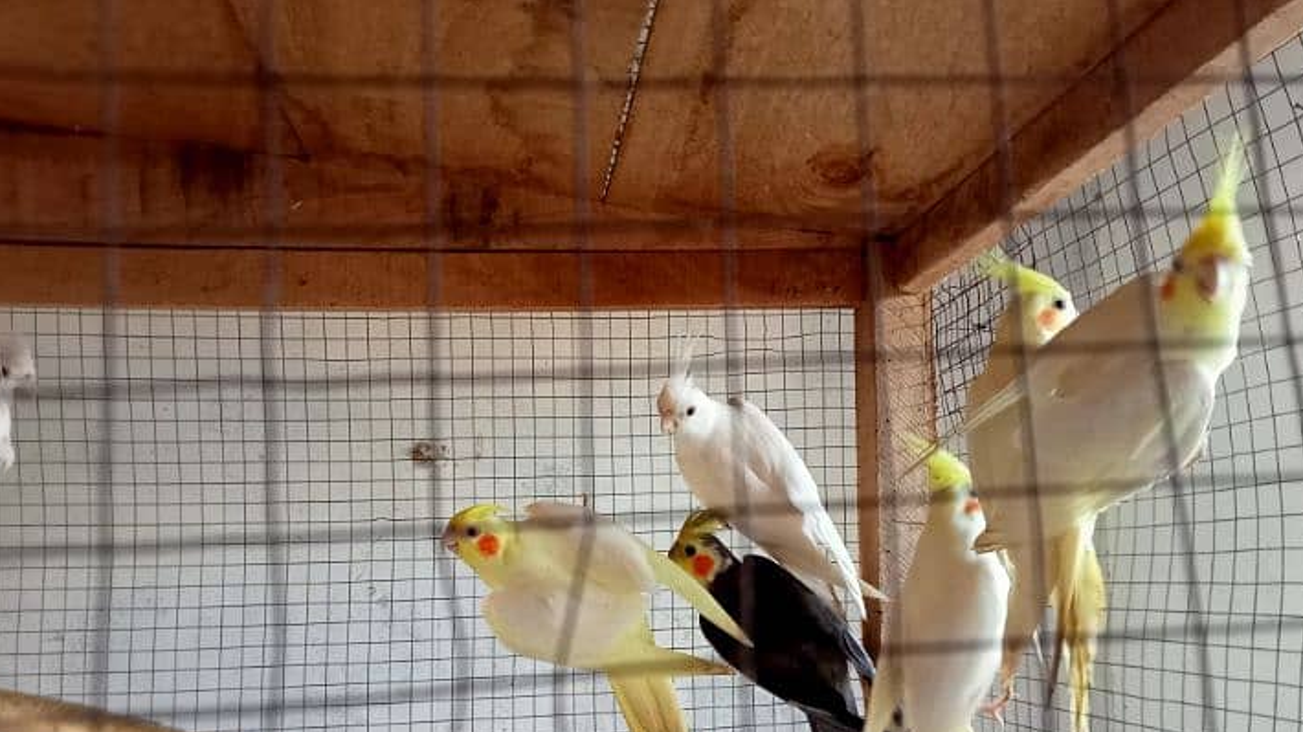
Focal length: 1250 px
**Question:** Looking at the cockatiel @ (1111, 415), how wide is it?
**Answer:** 9.1 cm

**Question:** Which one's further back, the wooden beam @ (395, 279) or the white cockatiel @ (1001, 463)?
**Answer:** The wooden beam

